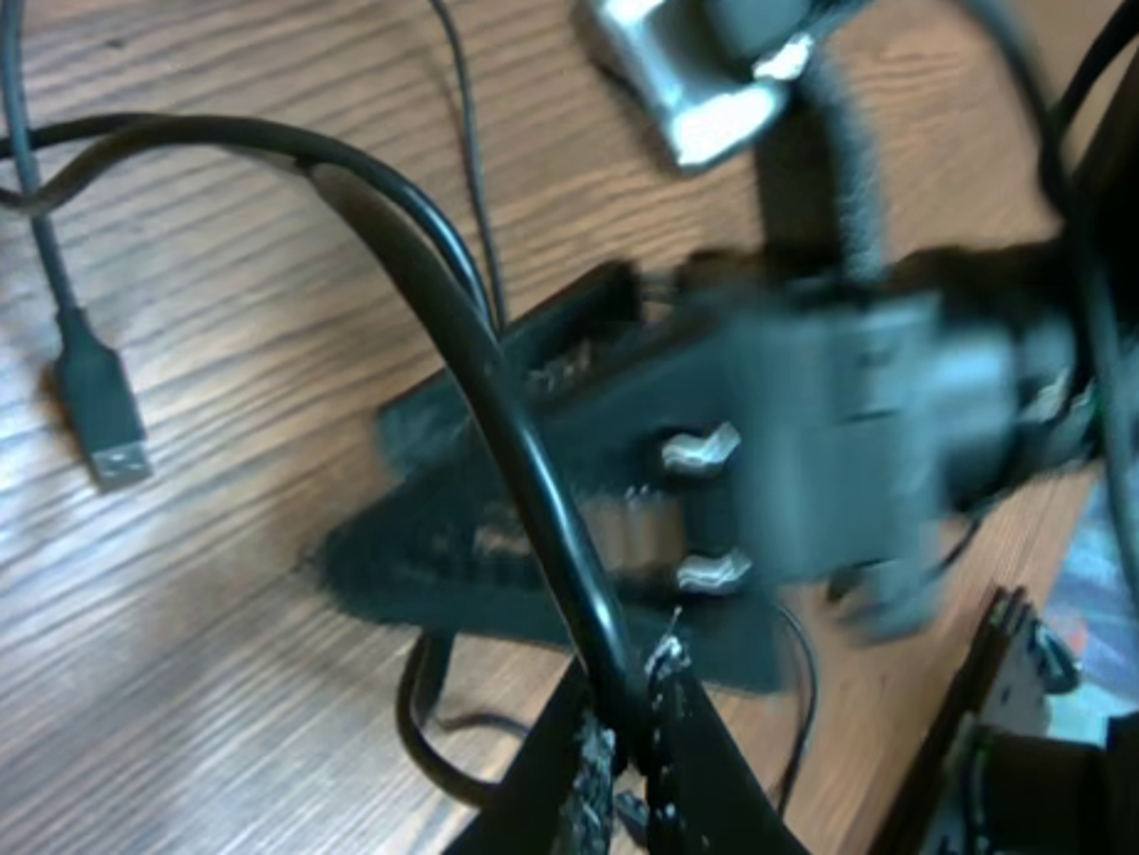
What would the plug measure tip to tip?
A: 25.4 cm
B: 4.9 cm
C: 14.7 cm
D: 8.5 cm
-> B
